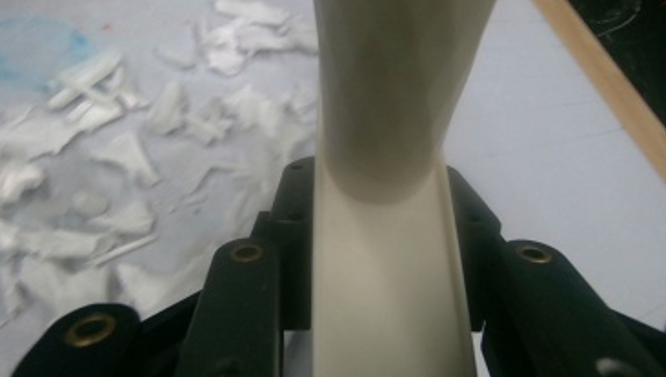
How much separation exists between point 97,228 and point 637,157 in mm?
366

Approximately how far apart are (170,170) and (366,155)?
0.128 metres

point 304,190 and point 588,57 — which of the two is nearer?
point 304,190

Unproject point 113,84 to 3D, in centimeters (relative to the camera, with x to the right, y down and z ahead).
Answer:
(-10.4, -4.9, 18.6)

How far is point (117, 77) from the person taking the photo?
18.9cm

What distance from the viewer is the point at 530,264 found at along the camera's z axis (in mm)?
69

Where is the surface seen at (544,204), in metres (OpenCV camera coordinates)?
(0.135, 0.010, 0.249)

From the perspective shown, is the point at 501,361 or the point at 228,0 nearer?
the point at 501,361

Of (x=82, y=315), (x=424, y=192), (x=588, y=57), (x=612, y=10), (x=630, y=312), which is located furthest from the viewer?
(x=612, y=10)

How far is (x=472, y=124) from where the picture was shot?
0.262 metres

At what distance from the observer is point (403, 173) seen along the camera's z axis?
8.5 cm

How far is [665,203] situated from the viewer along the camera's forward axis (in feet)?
0.950

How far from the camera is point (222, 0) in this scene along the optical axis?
24.2cm

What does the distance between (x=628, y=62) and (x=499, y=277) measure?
194.2cm

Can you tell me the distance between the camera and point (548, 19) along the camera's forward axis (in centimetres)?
36.7

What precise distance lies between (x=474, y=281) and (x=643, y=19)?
193.9 centimetres

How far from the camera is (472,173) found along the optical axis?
242 mm
